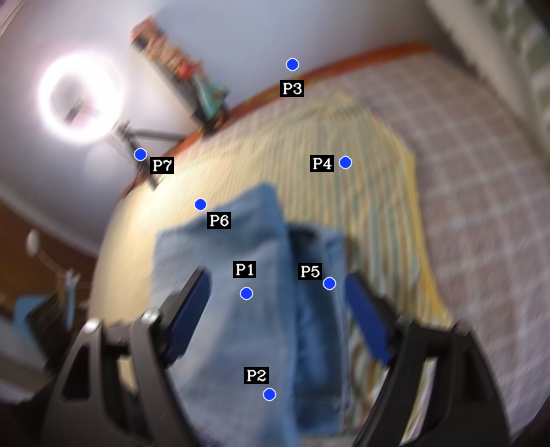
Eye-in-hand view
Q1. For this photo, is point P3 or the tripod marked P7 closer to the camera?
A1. Point P3

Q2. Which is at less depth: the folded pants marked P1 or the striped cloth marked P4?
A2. The folded pants

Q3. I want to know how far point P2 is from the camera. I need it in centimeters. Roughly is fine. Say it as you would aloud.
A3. Thirteen centimetres

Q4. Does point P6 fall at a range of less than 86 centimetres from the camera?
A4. Yes

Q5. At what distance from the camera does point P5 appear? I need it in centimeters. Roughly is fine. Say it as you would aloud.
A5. Sixteen centimetres

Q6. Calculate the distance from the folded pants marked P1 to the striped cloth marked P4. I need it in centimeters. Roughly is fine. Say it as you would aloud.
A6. Eighteen centimetres

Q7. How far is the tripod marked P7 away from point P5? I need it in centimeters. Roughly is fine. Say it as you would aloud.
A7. Fifty-nine centimetres

